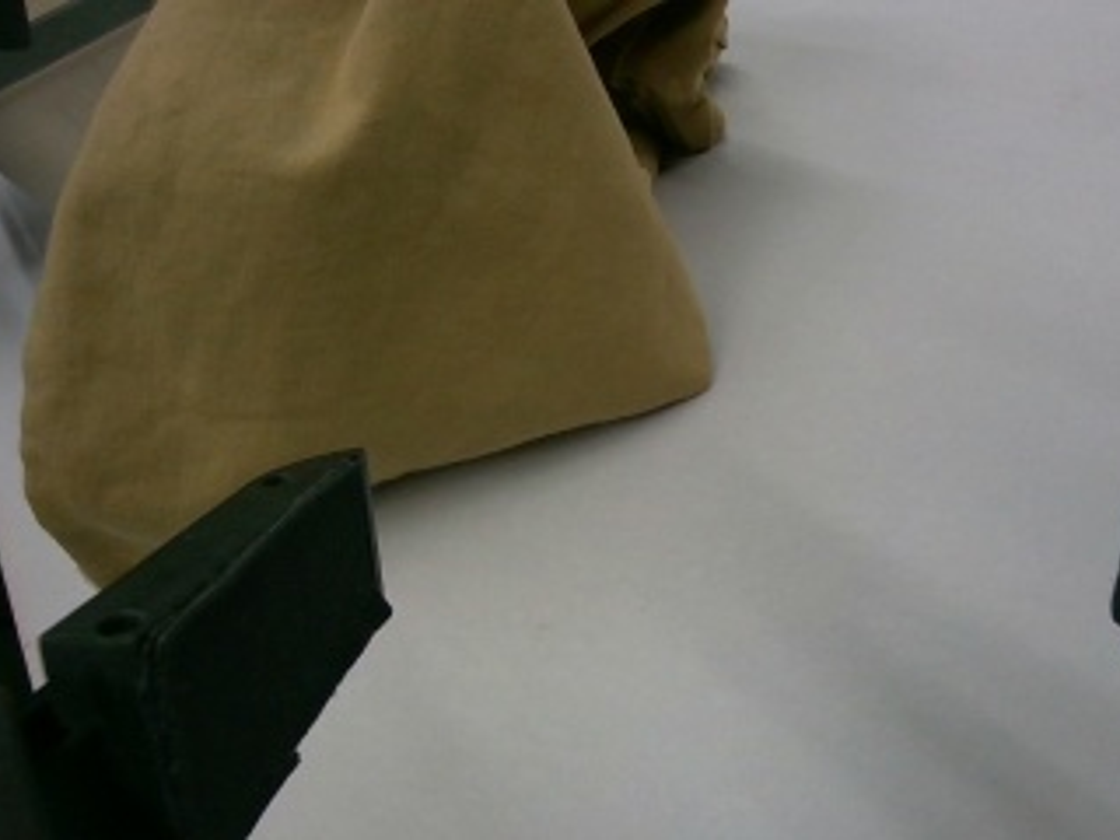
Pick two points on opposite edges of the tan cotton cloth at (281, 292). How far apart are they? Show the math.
Physical span: about 16.1 cm
Endpoints: (40, 292), (691, 292)
Span in the image = 691 - 40 = 651 px
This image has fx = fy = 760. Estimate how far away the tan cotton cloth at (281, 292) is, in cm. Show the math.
Depth = focal length * physical span / span in the image = 760 * 16.1 / 651 = 18.8 cm
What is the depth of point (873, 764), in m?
0.144
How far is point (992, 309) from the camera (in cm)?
20.6
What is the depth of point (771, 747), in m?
0.151
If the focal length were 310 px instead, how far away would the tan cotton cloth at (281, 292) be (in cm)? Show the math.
Depth = focal length * physical span / span in the image = 310 * 16.1 / 651 = 7.7 cm
